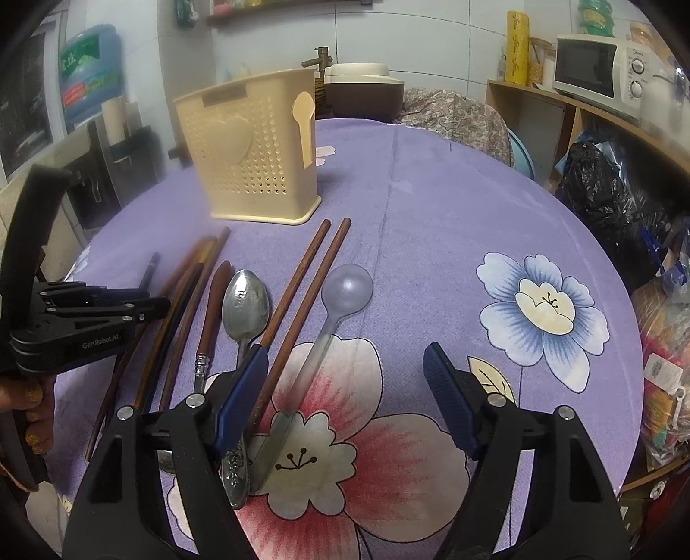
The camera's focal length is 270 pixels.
sensor-to-translucent spoon at (345, 289) distance ... 18.3 centimeters.
the point at (272, 425)-to-point at (401, 325) depth gap ... 4.7 centimeters.
less depth (the point at (323, 435) vs the point at (271, 295)) ... The point at (323, 435).
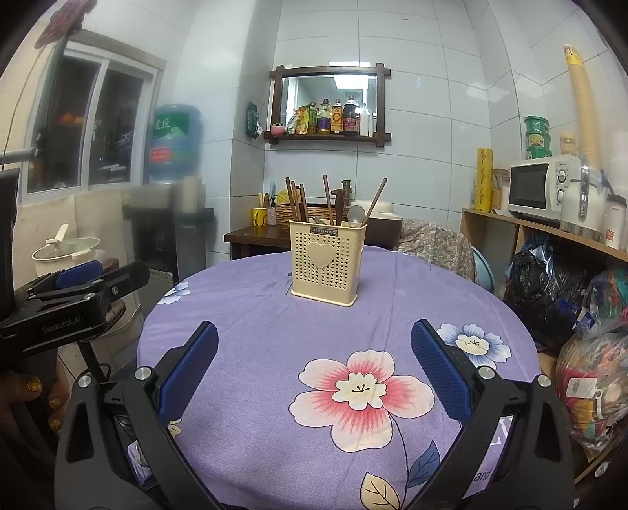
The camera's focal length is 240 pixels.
sensor-to-purple flowered cloth at (275, 314) distance ... 41.8 centimeters.
the point at (316, 361)-to-point at (331, 334) depth gap ... 6.3 centimeters.
less depth (the point at (356, 363) vs the metal spoon at (356, 215)) ... The point at (356, 363).
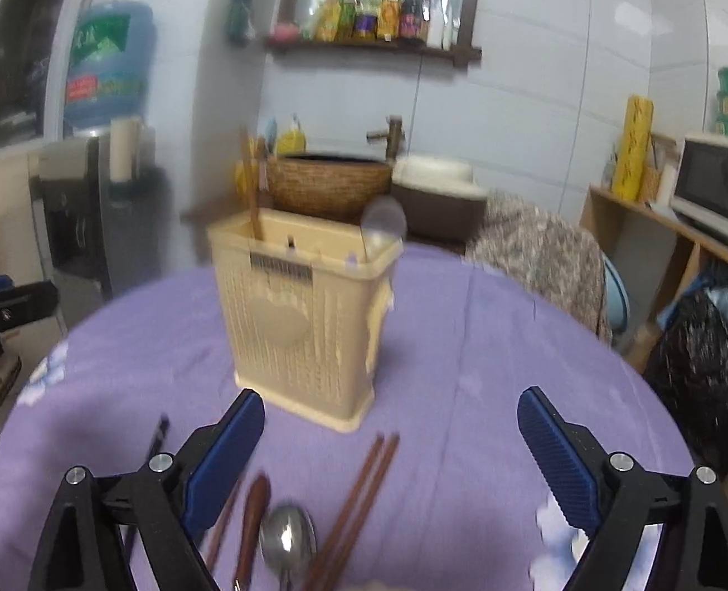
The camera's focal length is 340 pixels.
sensor-to-caddy at (301, 322) distance ... 24.3 centimeters.
less depth (the brown-handled utensil at (253, 517) vs the purple table at (501, 338)) ... The brown-handled utensil.
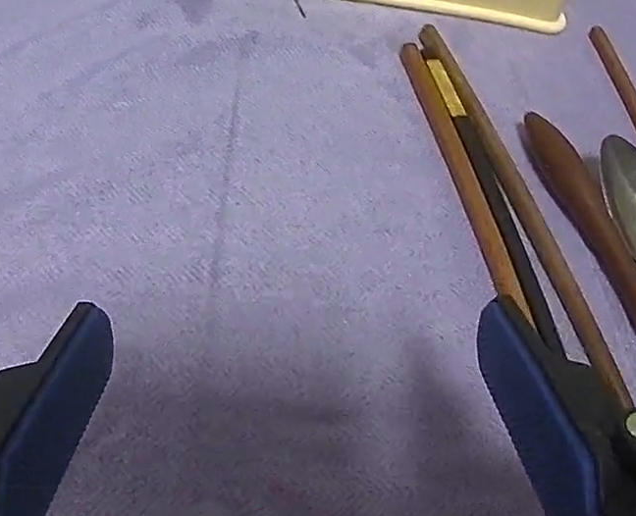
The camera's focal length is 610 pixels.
sensor-to-point at (335, 92) distance ... 22.0 centimeters.
less depth (the point at (132, 273) vs the brown wooden-handled utensil at (584, 212)) ... The point at (132, 273).
